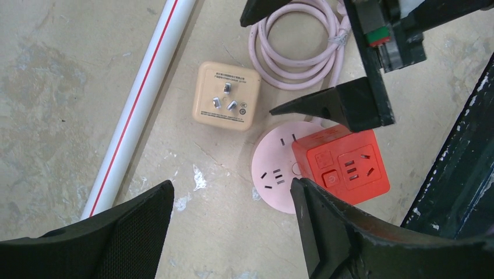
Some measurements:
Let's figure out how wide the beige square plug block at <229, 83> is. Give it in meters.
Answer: approx. 0.054 m
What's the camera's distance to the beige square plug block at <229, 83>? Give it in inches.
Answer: approx. 8.7 in
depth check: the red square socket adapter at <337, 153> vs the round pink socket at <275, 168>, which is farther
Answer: the round pink socket
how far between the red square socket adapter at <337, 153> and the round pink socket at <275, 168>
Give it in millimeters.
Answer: approx. 76 mm
